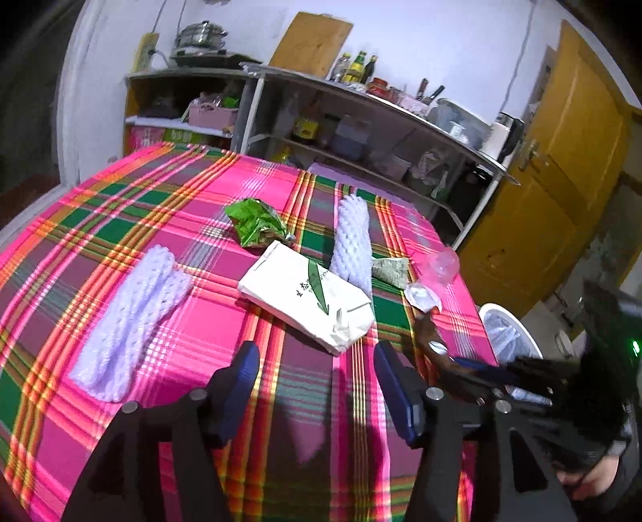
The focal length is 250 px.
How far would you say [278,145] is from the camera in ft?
3.812

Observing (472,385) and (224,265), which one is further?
(224,265)

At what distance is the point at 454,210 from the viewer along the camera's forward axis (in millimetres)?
1100

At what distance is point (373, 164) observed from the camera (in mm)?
1088

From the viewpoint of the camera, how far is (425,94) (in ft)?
3.012

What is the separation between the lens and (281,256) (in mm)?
165

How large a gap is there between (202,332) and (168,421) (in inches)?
3.62

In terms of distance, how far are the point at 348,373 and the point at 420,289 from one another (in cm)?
14.8

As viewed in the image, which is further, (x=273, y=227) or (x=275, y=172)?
(x=275, y=172)

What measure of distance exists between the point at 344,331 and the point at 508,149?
1.003 metres

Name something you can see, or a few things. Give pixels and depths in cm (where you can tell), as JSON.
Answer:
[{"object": "green wrapper", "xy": [254, 223], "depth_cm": 22.3}, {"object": "folded paper scrap", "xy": [391, 269], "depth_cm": 25.2}, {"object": "torn lid", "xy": [419, 295], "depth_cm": 25.5}, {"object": "white paper bag", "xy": [304, 295], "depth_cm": 16.2}, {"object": "yellow door", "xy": [562, 180]}, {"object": "clear plastic cup", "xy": [441, 263]}]

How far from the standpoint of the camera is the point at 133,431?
0.051 meters

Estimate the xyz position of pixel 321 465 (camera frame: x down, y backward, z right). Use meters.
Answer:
(0.105, -0.112, 0.002)

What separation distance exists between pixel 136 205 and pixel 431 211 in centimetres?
143.5

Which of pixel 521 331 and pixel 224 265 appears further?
pixel 521 331

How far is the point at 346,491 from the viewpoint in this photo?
0.335 feet

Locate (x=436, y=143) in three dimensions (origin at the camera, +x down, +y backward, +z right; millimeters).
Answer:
(-638, -919, 549)

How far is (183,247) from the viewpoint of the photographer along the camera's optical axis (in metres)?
0.198
